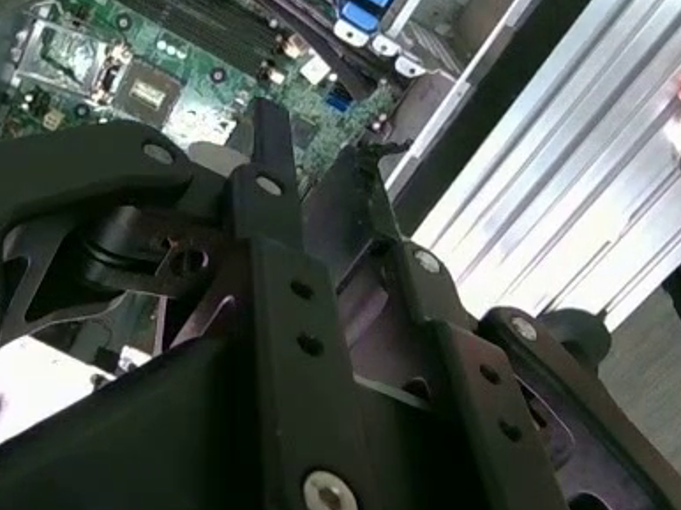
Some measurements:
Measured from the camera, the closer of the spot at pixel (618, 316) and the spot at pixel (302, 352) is the spot at pixel (302, 352).
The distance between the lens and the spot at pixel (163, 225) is 10 cm.
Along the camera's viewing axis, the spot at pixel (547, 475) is 9 cm out.
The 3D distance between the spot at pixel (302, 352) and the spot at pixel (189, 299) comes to 4 cm.
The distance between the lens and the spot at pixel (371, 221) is 13 cm.
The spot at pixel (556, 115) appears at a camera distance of 53 cm.
